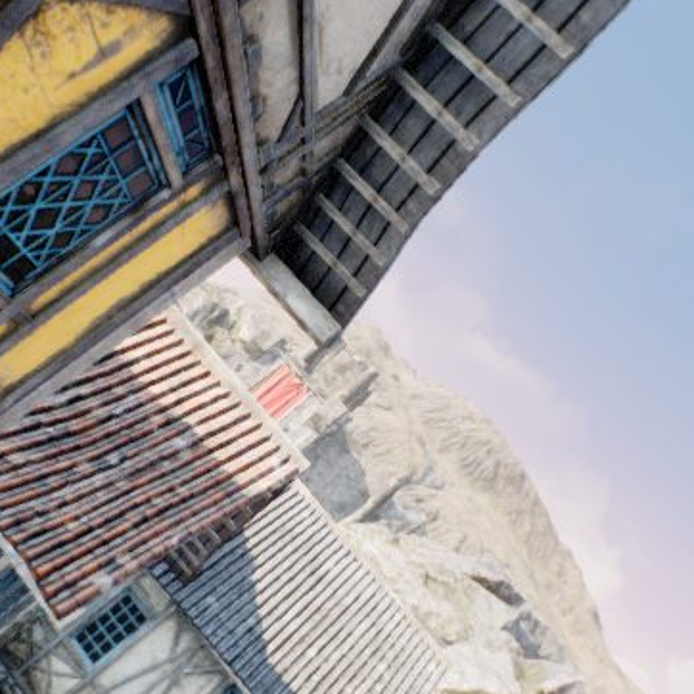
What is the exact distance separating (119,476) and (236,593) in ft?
15.0

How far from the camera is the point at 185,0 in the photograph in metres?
3.40

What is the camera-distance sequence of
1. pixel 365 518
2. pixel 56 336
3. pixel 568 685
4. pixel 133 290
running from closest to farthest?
pixel 56 336
pixel 133 290
pixel 568 685
pixel 365 518

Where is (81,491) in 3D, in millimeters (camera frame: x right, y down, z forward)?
(-3006, 1646, 6594)

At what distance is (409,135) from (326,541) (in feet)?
29.8

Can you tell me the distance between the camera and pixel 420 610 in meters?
37.9

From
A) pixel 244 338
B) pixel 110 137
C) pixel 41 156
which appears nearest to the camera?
pixel 41 156

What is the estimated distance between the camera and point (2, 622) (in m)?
8.46

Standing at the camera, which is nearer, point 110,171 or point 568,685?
point 110,171

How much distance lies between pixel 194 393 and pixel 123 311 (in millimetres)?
3403

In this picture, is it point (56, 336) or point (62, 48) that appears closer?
point (62, 48)

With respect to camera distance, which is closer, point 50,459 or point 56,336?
point 56,336

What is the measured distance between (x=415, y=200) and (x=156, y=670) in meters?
8.87

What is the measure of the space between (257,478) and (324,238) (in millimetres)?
3532

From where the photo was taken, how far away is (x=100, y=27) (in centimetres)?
318

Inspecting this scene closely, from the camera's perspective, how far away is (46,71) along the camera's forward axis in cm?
313

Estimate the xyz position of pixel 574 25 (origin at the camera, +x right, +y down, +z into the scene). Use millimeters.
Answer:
(1623, -2286, 4877)

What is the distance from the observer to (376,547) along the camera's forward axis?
42.8m

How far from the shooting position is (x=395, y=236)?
5.68 metres

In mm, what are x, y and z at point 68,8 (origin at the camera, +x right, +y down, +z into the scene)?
(-1312, -1554, 2990)

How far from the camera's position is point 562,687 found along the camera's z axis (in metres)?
29.9

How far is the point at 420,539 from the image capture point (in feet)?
150

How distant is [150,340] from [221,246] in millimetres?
3683
